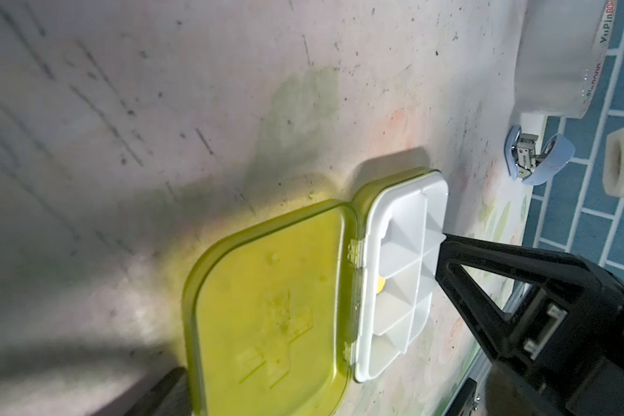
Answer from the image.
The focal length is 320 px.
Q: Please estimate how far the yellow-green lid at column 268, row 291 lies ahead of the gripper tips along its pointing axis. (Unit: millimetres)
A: 23 millimetres or so.
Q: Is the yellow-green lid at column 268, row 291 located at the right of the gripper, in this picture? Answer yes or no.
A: No
